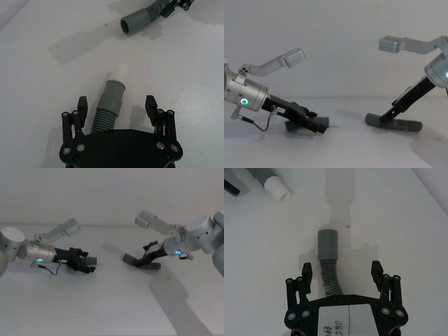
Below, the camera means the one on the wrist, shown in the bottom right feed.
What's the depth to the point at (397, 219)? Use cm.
Around 20.6 cm.
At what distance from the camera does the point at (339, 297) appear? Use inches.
It's 4.6 in away.
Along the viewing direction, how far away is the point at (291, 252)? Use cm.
It's roughly 18.1 cm from the lens.
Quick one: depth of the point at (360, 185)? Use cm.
I'd say 20.7 cm.
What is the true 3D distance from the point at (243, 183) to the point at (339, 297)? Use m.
Just about 0.188 m.
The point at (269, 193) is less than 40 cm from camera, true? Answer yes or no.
yes
